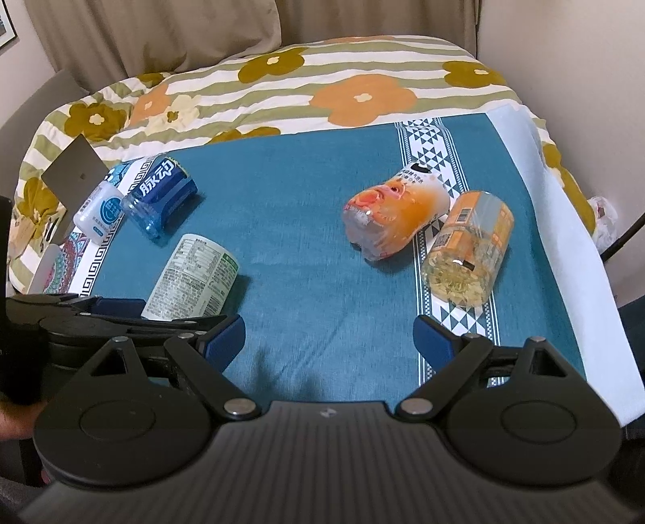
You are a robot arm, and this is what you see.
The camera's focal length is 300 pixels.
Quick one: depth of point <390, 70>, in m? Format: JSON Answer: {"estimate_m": 0.82}
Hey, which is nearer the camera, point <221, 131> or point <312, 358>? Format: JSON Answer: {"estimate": "point <312, 358>"}
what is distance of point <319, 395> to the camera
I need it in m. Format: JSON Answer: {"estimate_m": 0.21}
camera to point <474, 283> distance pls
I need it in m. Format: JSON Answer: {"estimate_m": 0.19}
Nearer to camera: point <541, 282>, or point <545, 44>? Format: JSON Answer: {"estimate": "point <541, 282>"}
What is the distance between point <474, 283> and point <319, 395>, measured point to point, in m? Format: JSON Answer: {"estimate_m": 0.14}
